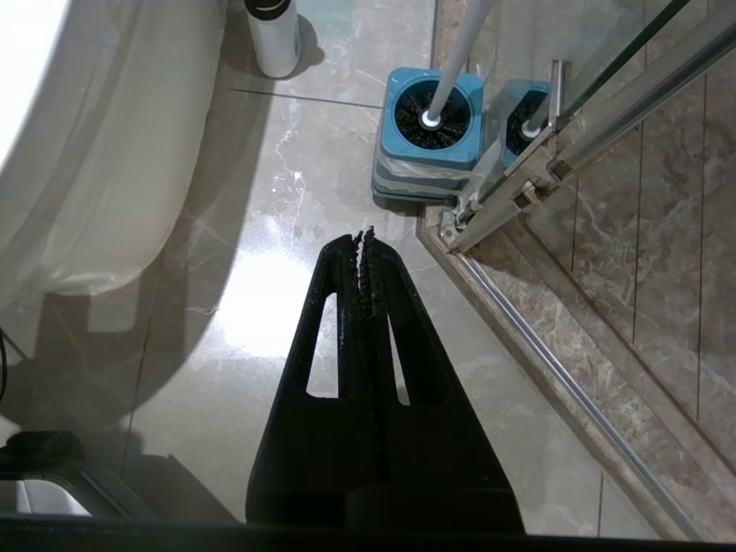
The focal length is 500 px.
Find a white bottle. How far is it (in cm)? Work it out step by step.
Location: (280, 50)
Opposite edges: (252, 41), (298, 32)
Apparent span = √((298 − 252)² + (41 − 32)²) = 47 px
Actual span ≈ 5.9 cm
Distance from the camera = focal length × actual span ÷ apparent span = 500 × 5.9 ÷ 47 = 62.8 cm
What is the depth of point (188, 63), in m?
0.59
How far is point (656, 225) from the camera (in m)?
0.64
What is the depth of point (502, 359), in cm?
63.4
